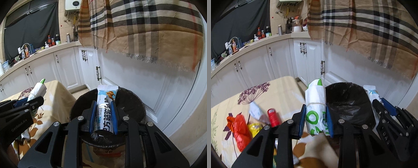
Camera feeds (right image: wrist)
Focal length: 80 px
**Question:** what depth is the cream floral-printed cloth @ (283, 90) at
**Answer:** Measured from the camera, the cream floral-printed cloth @ (283, 90) is 246 mm away.

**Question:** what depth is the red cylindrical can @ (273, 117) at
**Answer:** Measured from the camera, the red cylindrical can @ (273, 117) is 147 mm away.

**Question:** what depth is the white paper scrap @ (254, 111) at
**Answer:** Measured from the camera, the white paper scrap @ (254, 111) is 149 mm away.

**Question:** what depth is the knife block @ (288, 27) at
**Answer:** Measured from the camera, the knife block @ (288, 27) is 992 mm away.

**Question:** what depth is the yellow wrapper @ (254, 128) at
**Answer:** Measured from the camera, the yellow wrapper @ (254, 128) is 124 mm away.

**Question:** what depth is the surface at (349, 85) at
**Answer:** Measured from the camera, the surface at (349, 85) is 383 mm away.

